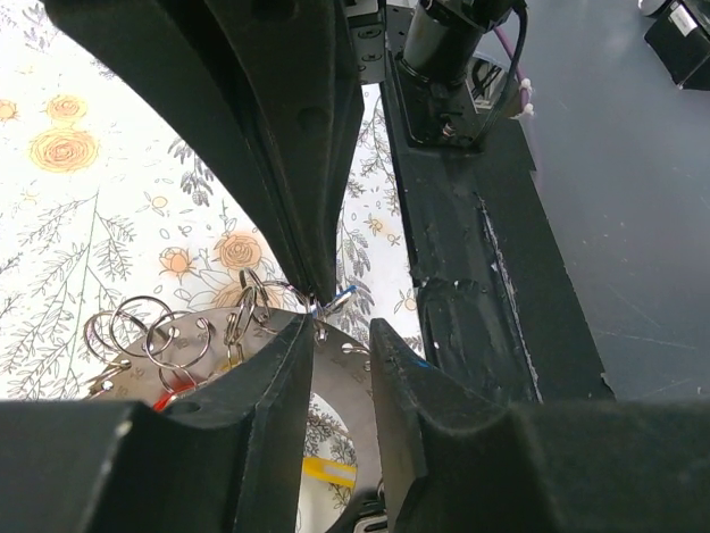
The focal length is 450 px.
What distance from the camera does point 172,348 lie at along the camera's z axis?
16.3 cm

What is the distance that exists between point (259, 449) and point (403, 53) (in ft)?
1.355

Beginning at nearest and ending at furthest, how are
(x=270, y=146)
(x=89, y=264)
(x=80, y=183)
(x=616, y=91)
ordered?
1. (x=270, y=146)
2. (x=89, y=264)
3. (x=80, y=183)
4. (x=616, y=91)

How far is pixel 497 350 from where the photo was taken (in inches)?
11.44

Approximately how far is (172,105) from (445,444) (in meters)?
0.094

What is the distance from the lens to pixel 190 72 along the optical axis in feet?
0.304

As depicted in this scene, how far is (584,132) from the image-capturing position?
0.437 meters

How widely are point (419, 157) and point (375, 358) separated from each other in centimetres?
27.7

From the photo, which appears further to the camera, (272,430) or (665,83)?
(665,83)

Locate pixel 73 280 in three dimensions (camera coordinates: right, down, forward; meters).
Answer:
(-0.162, 0.008, 0.251)

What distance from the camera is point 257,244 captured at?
0.950ft

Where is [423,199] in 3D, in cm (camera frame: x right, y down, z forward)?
(5.2, -5.2, 34.6)

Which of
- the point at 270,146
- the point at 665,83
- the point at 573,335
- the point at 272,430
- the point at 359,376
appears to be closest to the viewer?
the point at 272,430

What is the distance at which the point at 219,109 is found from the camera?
104mm

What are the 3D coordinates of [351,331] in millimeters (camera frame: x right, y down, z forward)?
(-2, 40, 273)

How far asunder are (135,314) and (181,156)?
0.123m

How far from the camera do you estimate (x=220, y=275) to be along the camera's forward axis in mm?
273

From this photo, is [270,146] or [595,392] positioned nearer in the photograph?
[270,146]

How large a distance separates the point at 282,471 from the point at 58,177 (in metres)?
0.285

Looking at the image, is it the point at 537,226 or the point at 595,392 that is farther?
the point at 537,226

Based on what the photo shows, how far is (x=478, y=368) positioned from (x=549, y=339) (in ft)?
0.192

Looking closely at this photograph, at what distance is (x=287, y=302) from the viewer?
10.75 inches

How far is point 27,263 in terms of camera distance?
0.250 m
